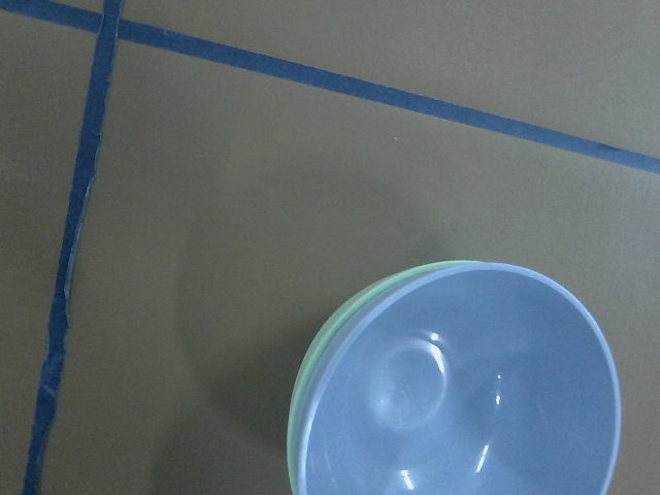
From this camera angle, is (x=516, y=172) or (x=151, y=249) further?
(x=516, y=172)

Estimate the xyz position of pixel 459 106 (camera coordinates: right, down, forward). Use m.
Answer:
(0.073, -0.081, 0.271)

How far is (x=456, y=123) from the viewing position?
0.890 feet

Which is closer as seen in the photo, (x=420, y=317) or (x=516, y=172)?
(x=420, y=317)

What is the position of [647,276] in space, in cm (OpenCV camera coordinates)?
(20.4, 1.8, 30.7)

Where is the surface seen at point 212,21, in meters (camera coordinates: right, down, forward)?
(-0.059, -0.114, 0.239)

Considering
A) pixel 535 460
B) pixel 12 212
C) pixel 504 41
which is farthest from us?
pixel 504 41

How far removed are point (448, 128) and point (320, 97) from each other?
75mm

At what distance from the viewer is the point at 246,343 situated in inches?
9.80

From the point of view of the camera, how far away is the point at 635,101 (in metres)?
0.30

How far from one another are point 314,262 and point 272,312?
0.03 meters

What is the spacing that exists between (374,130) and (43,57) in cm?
16.5

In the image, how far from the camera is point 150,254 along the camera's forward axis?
0.24 m

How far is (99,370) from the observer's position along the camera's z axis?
23.2 centimetres

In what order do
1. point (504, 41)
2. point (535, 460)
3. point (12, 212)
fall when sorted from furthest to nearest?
point (504, 41), point (535, 460), point (12, 212)

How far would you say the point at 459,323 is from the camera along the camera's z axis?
244mm

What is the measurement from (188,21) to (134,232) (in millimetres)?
108

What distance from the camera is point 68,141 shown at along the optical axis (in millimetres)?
227

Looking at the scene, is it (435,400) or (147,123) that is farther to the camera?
(435,400)

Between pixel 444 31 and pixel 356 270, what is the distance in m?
0.14

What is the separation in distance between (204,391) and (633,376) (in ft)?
0.88

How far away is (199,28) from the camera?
23.8 cm

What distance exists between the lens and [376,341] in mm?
242
